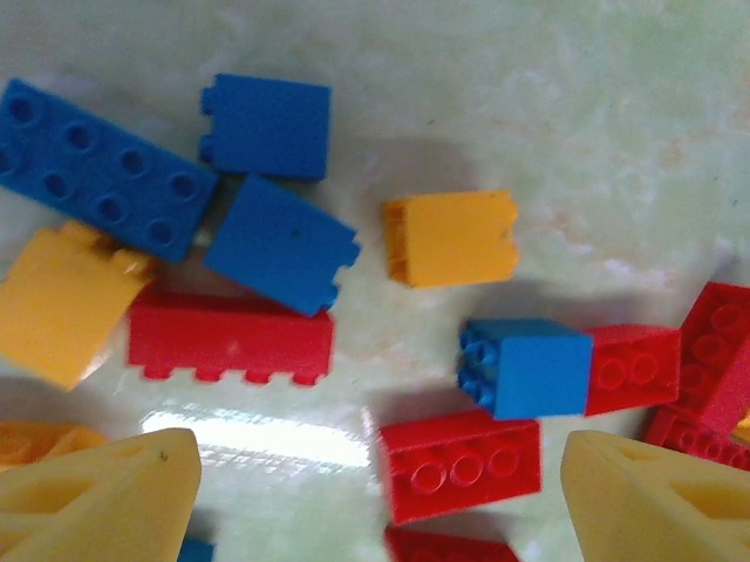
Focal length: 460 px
(1) Looking at this photo, which side of the blue brick seen at (x=277, y=245) holds the blue lego seen at (x=66, y=158), left or right?
[a] left
[b] right
Solution: a
(2) For the blue brick seen at (x=277, y=245) to have a smaller x coordinate than the blue lego seen at (x=66, y=158), which way must the x-axis increase across the image: left or right?
[a] right
[b] left
Solution: b
